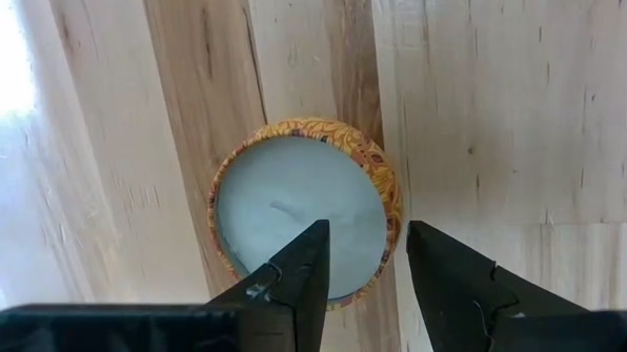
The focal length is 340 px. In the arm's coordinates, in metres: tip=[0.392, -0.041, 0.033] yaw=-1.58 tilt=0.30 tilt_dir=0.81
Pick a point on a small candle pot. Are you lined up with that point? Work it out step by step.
Small candle pot: pixel (306, 206)
Going straight down, the gripper lands at: (370, 242)
Gap right in the picture ≈ -0.018 m
Gap up in the picture ≈ 0.013 m
Picture right, in the arm's axes = (cos(yaw), sin(yaw)) = (cos(-1.58), sin(-1.58)) = (-0.009, -1.000)
Picture up, in the arm's axes = (-sin(yaw), cos(yaw)) = (1.000, -0.009)
Move = gap right × picture right + gap up × picture up = -0.018 × (-0.009, -1.000) + 0.013 × (1.000, -0.009) = (0.013, 0.018) m
New position = tip + move = (0.392, -0.041) + (0.013, 0.018) = (0.405, -0.023) m
Distance to move = √(0.013² + 0.018²) = 0.022 m
Lined up (within 0.02 m)? 0.022 ≥ 0.02, so no
